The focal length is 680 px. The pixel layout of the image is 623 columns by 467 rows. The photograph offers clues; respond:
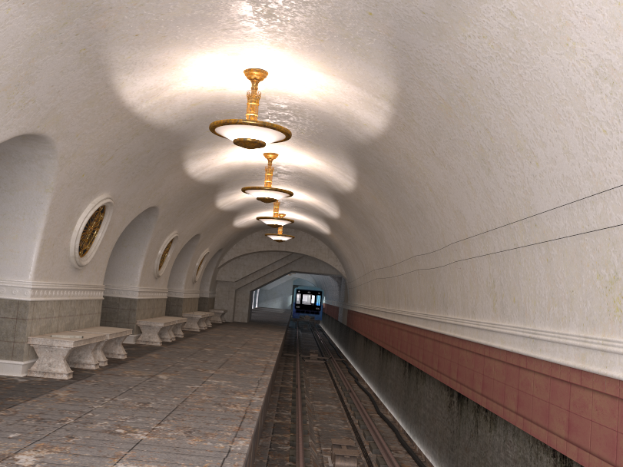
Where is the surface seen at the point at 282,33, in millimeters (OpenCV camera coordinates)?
(-302, -2056, 7007)

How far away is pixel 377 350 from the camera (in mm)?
18046

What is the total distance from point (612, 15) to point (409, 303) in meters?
9.59

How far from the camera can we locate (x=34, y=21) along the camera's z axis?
5.60 m

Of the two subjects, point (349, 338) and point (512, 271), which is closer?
point (512, 271)

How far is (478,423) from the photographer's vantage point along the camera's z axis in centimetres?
807

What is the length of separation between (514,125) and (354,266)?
17.3 metres

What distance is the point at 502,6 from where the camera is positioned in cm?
452

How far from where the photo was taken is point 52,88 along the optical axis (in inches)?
266

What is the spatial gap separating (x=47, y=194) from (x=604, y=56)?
6.78m

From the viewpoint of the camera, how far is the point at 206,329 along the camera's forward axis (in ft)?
72.7

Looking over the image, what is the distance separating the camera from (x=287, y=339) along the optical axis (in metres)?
36.7

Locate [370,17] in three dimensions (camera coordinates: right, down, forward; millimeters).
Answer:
(511, -1876, 5952)

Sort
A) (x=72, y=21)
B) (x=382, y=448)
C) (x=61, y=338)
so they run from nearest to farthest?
1. (x=72, y=21)
2. (x=61, y=338)
3. (x=382, y=448)

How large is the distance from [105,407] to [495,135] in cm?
472

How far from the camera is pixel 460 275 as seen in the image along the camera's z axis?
8.84 meters

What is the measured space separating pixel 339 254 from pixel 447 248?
53.5ft

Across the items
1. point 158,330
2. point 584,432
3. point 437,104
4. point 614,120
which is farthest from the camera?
point 158,330

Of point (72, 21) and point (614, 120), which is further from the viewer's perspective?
point (72, 21)

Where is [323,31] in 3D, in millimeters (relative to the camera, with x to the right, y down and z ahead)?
(111, -1979, 6685)

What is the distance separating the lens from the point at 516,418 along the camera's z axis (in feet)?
21.2

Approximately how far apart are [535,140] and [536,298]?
154cm

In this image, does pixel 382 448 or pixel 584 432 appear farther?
pixel 382 448
